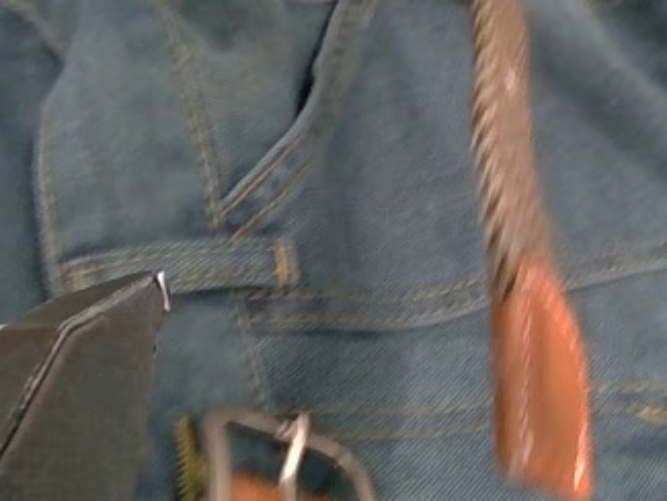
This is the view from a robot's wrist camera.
How far is pixel <610, 233> from where the picture was taken? Measure in millimetres. Number only.

280

From the camera, how far is pixel <651, 294>? Measure in millimetres. Number only.

270

Please tell me the depth of pixel <315, 399> as seen from the camera. Measure in millimetres. Number only.

211

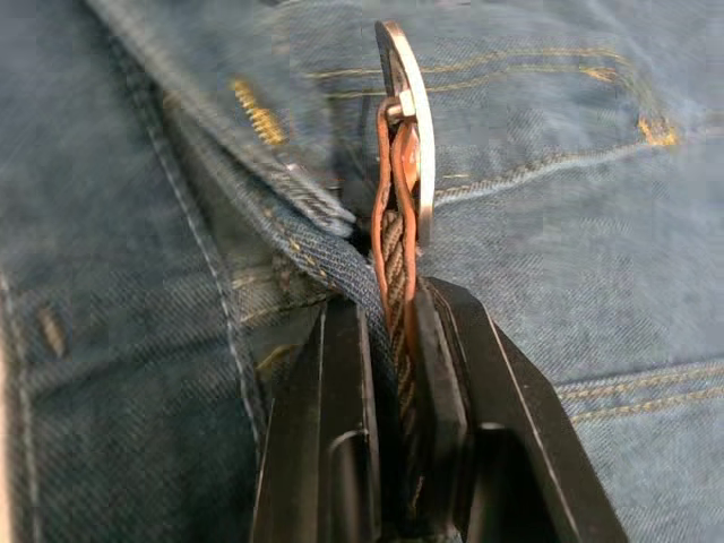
How far is pixel <275, 40> from where the picture was taken? Measure in millimetres. Number only.

126

From the camera, how far is pixel <274, 234>? Measure in millimetres. Number only.

92

Please tell me the depth of the buckle at <405, 135> as seen from the camera. Measure in millimetres. Number only.

94

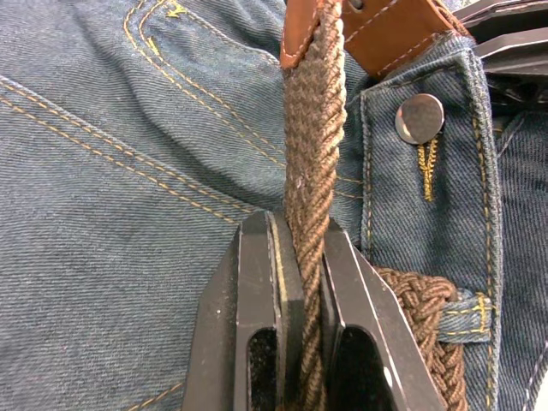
How far is the braided belt at <312, 163> from where the picture was taken? Measure in millimetres. Number only.

69

From the camera, how far is pixel <282, 219>? Measure in millimetres. Number only.

80

Please tell me the depth of pixel <384, 257> as seen from the camera. Measure in millimetres. Number only.

107

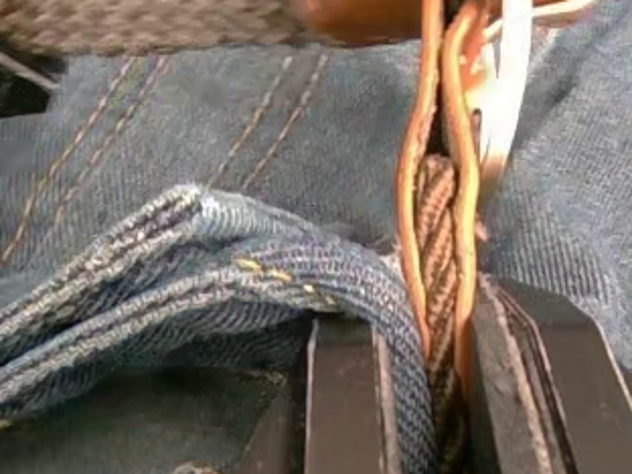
How far is pixel <606, 410> from where the picture was taken? Measure in millimetres. Number only.

65

From the camera, how far is pixel <468, 203>? Measure in millimetres. Number only.

85

Please tell me the depth of pixel <487, 470> as seen from the camera. Measure in millimetres. Number only.

66

